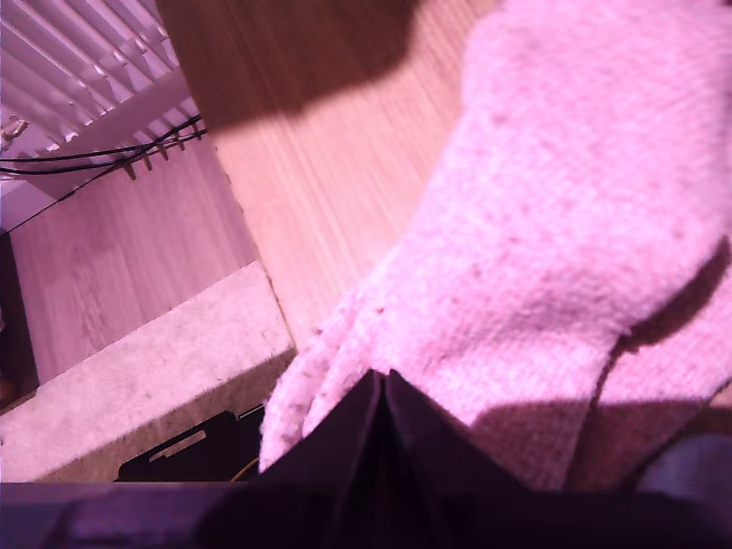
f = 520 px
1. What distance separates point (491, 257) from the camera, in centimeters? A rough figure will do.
12 cm.
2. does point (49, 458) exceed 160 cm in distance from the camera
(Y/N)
N.
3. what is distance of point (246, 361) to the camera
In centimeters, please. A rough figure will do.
98 cm.
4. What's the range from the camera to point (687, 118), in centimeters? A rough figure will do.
12 cm.
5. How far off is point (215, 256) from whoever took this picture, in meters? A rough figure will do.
1.08 m.
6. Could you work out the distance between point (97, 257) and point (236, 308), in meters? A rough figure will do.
0.39 m.
